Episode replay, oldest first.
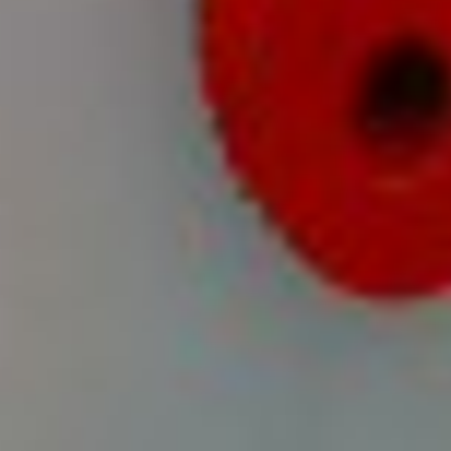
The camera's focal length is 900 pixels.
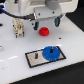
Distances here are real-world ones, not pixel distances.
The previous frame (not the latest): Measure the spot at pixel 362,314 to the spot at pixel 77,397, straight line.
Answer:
About 10 centimeters
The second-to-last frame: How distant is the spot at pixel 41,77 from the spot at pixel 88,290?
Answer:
About 7 centimeters
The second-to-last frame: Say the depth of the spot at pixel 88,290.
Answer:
About 30 centimeters
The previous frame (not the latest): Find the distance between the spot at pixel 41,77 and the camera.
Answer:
About 28 centimeters
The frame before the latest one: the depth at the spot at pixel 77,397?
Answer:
About 30 centimeters
